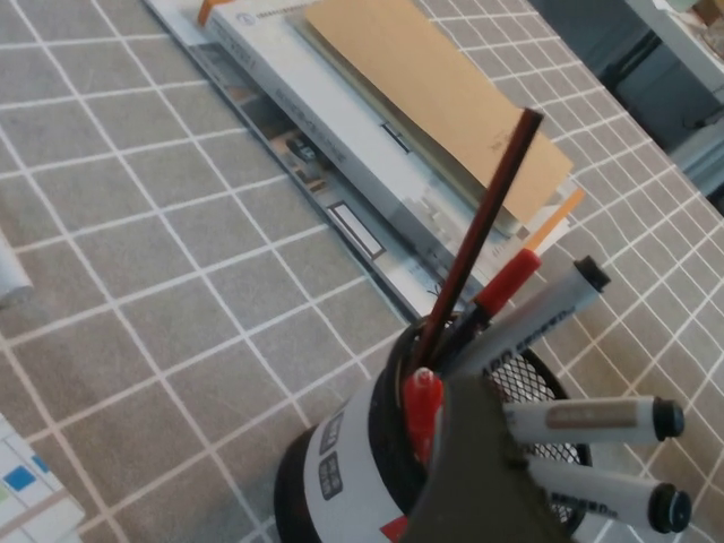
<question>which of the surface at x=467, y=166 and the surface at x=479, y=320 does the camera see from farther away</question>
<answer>The surface at x=467, y=166 lies farther out.</answer>
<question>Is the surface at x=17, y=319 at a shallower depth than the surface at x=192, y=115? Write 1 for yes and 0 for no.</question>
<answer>1</answer>
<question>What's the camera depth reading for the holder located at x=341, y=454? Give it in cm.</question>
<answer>25.2cm.</answer>
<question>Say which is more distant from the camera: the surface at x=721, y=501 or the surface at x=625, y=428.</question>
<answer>The surface at x=625, y=428, it's more distant.</answer>
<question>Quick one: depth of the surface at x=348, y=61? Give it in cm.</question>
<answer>Maybe 45.9cm.</answer>
